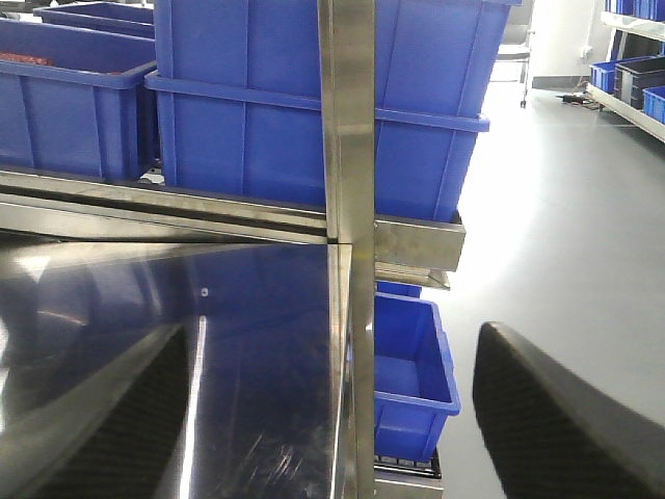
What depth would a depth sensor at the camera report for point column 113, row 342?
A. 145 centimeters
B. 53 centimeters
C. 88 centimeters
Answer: B
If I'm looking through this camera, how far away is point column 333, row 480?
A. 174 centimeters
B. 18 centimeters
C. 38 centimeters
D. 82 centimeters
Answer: C
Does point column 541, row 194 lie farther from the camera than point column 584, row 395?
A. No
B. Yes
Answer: B
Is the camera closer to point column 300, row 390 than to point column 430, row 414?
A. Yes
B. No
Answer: A
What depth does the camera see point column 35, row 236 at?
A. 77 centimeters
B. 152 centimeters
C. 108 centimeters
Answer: A
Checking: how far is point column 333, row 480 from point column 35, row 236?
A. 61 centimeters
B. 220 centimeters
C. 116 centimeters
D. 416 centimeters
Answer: A
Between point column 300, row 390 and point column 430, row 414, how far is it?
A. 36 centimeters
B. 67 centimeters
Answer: B
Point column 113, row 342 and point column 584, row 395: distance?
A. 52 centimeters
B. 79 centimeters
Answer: A
